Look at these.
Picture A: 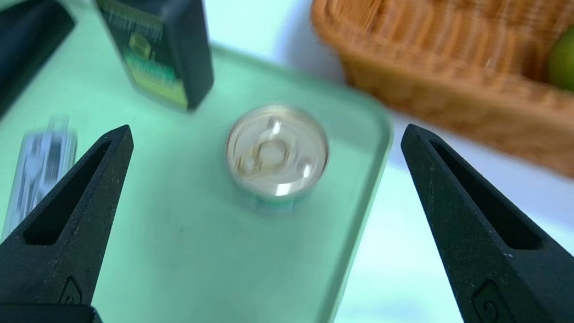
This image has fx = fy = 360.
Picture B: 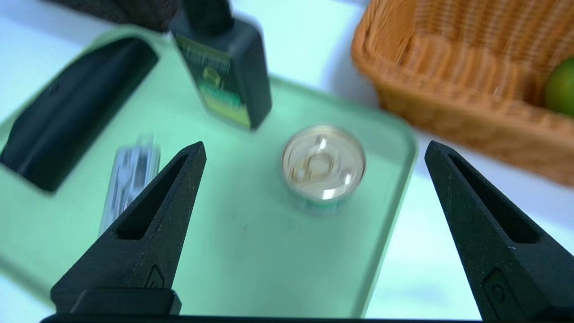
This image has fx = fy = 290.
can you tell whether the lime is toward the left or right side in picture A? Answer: right
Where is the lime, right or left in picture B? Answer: right
